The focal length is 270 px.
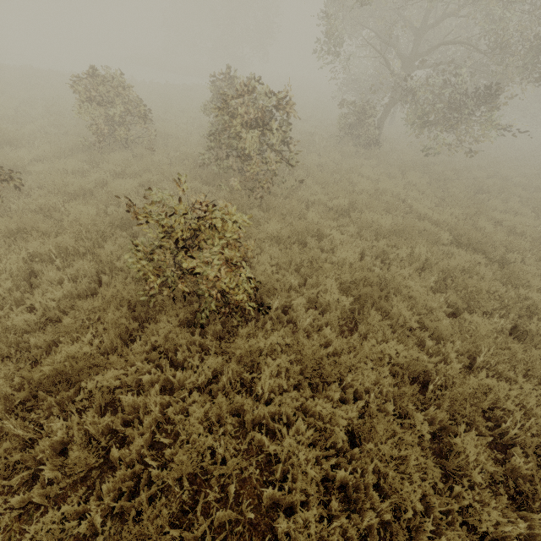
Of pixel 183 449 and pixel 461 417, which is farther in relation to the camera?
pixel 461 417

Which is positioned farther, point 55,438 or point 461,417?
point 461,417

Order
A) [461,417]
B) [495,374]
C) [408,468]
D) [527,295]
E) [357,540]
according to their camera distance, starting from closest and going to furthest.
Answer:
1. [357,540]
2. [408,468]
3. [461,417]
4. [495,374]
5. [527,295]

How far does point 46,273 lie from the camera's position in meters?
4.81

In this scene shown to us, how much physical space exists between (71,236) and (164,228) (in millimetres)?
3239

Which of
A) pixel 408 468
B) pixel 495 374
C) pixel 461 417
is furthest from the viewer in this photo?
pixel 495 374

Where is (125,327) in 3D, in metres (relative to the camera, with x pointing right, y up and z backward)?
(-2.30, -0.91, -4.29)

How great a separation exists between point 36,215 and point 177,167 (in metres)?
4.68

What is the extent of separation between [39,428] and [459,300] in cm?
713

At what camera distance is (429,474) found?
308 cm

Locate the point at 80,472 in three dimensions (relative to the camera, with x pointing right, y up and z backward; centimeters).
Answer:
(-199, -213, -284)

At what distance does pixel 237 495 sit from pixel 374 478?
1.53 m

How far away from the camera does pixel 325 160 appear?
11.6 m

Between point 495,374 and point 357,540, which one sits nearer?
point 357,540

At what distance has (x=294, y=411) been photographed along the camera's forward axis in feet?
11.8

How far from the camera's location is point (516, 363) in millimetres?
4398

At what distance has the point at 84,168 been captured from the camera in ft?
26.7

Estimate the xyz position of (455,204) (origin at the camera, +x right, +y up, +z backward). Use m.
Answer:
(6.57, 2.33, -9.62)

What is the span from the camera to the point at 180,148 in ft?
33.8

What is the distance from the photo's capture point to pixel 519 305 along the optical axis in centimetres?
552

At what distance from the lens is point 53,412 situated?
10.1ft

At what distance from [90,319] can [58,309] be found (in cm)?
52
